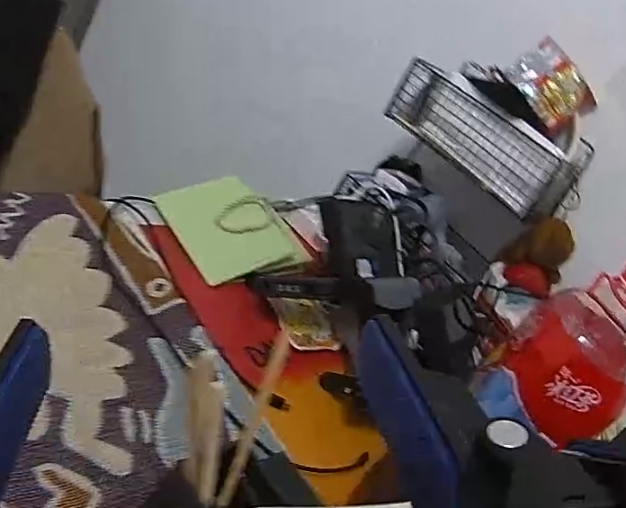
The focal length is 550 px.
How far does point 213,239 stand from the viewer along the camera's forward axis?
0.61 m

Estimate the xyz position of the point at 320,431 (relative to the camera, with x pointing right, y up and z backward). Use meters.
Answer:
(0.012, -0.162, -0.491)

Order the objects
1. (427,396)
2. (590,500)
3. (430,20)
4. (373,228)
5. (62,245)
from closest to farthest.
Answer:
(590,500), (427,396), (62,245), (373,228), (430,20)

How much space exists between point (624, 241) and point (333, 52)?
0.63m

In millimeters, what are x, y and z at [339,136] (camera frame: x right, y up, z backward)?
(52, 216, -1012)

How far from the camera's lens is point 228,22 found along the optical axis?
1.19m

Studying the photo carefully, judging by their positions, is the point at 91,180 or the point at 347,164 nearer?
the point at 91,180

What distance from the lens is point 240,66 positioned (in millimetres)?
1168

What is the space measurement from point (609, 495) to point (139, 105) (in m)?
1.50

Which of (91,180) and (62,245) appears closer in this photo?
(62,245)

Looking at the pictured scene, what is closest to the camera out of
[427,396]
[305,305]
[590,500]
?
[590,500]

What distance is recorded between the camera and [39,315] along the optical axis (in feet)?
1.31

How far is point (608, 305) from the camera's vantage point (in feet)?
1.03

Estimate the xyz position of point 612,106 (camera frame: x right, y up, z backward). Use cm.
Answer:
(44.2, 19.2, -69.8)

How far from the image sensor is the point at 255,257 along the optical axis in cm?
61.3

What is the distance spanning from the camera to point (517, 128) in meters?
0.64

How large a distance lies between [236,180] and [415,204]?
23.3 cm

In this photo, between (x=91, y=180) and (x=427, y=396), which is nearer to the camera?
(x=427, y=396)

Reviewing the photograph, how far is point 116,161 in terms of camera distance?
4.921 feet

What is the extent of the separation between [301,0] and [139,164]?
0.65 metres

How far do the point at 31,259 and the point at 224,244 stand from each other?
22.6 centimetres

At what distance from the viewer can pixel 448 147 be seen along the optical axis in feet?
2.31

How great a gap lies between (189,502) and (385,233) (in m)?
0.40
